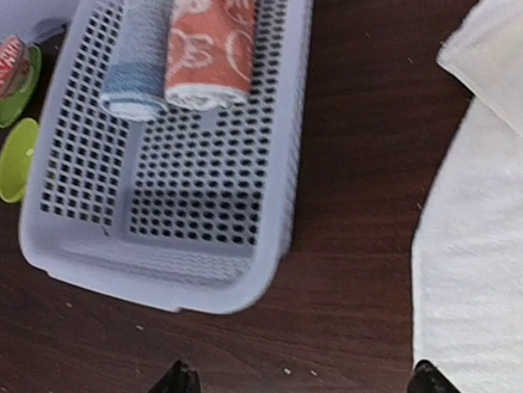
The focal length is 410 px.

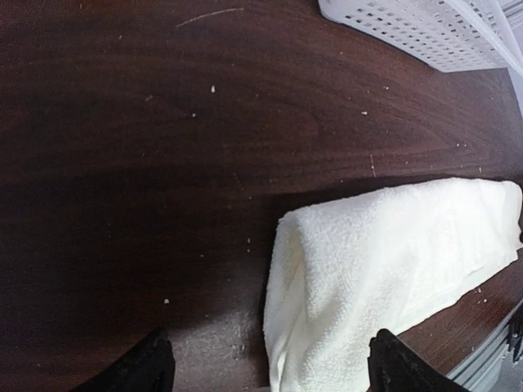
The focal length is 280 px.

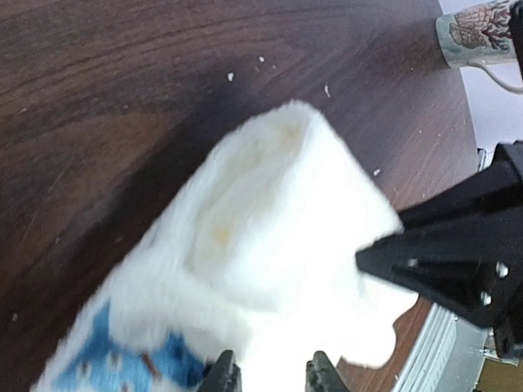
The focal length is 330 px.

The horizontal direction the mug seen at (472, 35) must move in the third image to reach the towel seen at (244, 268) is left.
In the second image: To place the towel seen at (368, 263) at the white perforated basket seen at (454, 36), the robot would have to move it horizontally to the right in the image.
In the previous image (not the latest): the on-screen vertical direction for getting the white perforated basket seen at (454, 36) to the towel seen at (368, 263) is down
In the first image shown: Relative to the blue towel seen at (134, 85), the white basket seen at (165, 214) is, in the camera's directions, 1in to the right, 5in down and 1in forward.
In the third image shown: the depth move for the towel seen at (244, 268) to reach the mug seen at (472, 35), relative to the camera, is farther
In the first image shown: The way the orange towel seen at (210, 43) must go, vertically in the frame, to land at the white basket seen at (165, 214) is down.
